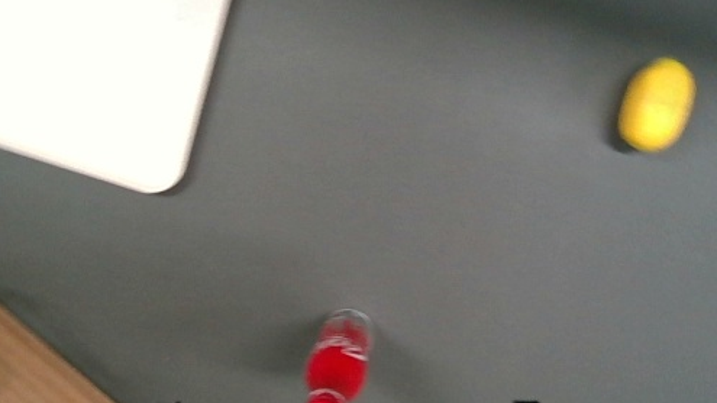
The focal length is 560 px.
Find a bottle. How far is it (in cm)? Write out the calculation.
Location: (335, 371)
Endpoints: (309, 360), (362, 383)
Span in pixels = √((362 - 309)² + (383 - 360)²) = 58 px
Actual span ≈ 5.0 cm
Distance from the camera = focal length · actual span / span in pixels = 560 · 5.0 / 58 = 48.3 cm
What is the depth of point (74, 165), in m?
0.575
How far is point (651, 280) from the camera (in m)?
0.581
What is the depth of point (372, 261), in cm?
58.6
